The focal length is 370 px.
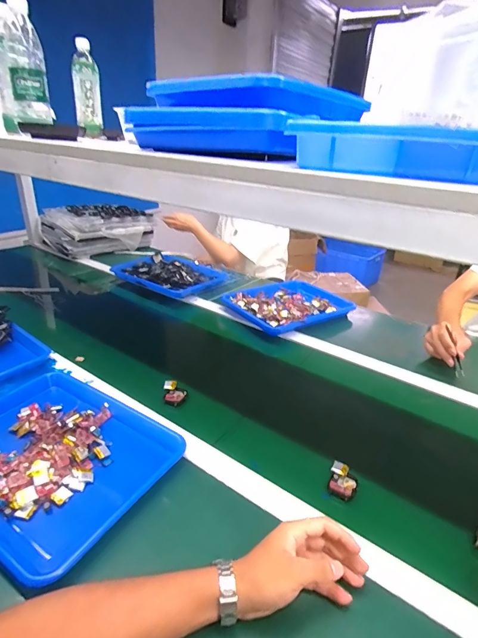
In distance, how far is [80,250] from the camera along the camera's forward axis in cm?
130.0

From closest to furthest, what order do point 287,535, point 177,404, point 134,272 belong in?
point 287,535
point 177,404
point 134,272

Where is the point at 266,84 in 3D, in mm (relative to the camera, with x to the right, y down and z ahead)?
(33, -283, 446)

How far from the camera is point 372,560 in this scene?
1.410ft

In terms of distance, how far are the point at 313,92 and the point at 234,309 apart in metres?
0.59

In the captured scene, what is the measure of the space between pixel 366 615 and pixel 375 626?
0.01m

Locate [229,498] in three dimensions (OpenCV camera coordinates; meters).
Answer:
(-0.014, 0.248, 0.508)

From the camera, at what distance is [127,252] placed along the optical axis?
4.637ft

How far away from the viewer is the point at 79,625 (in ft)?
1.04

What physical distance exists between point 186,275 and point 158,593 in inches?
34.31

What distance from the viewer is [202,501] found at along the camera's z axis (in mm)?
502

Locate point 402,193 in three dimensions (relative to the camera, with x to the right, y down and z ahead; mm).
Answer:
(135, -104, 304)

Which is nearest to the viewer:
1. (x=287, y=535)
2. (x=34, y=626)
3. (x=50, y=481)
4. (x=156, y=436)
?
(x=34, y=626)

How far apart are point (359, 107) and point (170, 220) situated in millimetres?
964

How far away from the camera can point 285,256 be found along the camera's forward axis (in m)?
1.42

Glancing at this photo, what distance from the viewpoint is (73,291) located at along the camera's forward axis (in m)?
1.42

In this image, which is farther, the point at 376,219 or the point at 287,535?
the point at 287,535

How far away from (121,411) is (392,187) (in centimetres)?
52.6

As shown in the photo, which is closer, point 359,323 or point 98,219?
point 359,323

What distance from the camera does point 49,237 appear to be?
143.0cm

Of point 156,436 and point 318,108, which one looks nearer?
point 318,108

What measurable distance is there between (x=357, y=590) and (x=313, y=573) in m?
0.08

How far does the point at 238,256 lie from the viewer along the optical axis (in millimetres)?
1344
